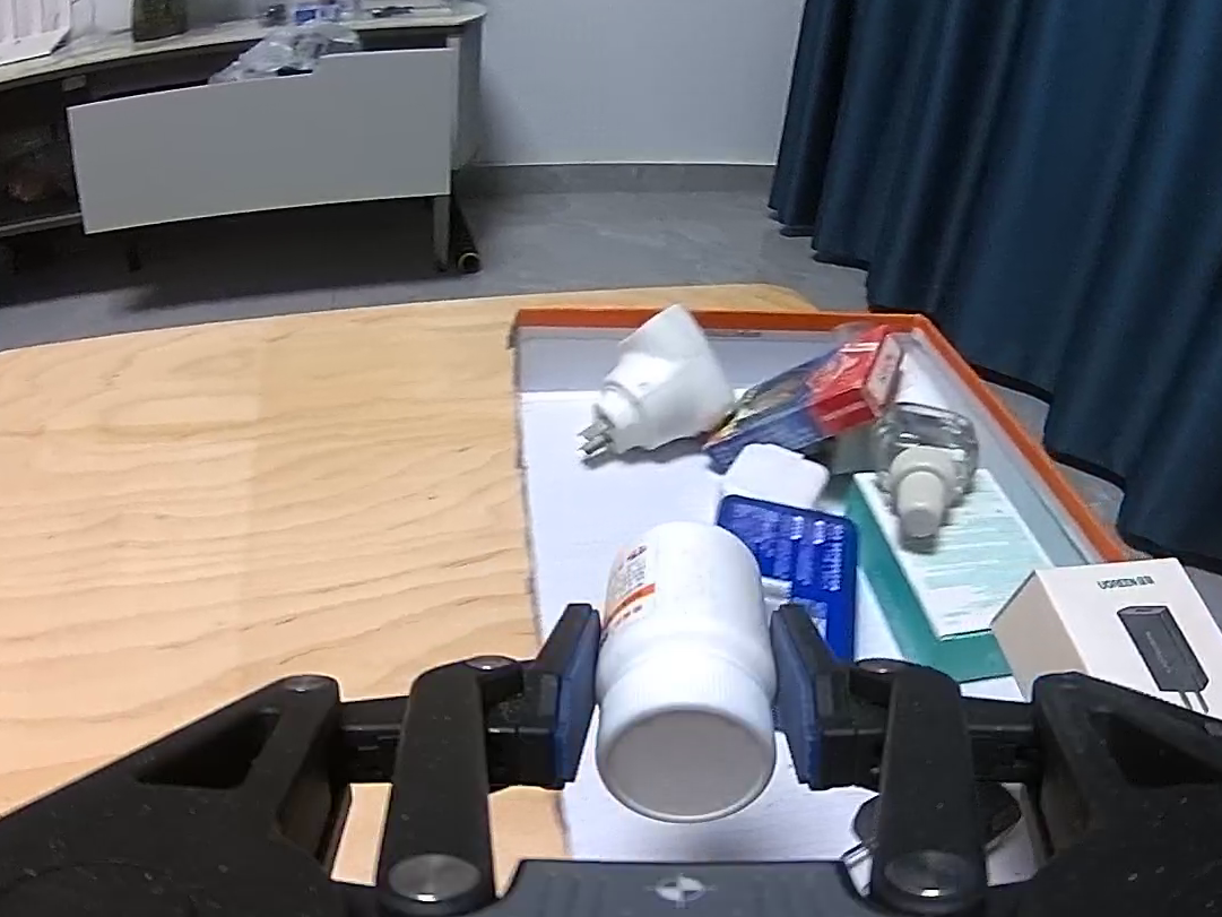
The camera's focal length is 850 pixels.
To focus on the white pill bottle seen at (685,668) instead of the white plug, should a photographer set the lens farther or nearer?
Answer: nearer
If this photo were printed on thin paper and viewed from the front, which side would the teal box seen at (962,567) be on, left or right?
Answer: right
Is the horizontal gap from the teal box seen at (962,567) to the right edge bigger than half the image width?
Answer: no
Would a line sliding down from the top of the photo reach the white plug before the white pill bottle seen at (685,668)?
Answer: yes
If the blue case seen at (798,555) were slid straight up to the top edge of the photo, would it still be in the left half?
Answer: no
